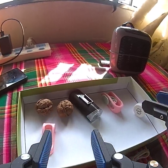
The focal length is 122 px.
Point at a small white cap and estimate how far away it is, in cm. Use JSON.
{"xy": [139, 110], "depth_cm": 20.6}
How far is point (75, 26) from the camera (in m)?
0.470
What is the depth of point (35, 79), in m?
0.290
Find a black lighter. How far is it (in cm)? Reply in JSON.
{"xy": [85, 106], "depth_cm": 20.6}
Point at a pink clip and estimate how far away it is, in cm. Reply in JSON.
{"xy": [112, 102], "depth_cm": 21.8}
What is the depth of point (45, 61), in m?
0.359
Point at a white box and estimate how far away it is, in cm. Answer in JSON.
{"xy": [31, 125], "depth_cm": 19.7}
